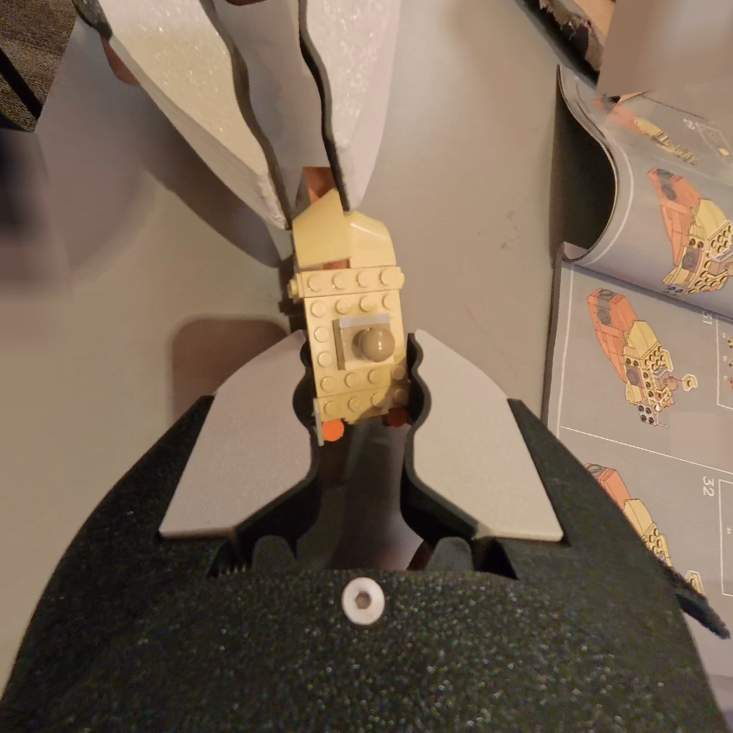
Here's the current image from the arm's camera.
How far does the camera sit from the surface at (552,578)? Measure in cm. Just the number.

5.7

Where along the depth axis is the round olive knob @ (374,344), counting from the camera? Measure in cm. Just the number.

9.5

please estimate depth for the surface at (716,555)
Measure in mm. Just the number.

179

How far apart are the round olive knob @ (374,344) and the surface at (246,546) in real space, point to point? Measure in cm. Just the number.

5.5

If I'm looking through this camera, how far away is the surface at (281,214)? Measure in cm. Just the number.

10.6

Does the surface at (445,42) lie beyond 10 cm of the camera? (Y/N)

Y

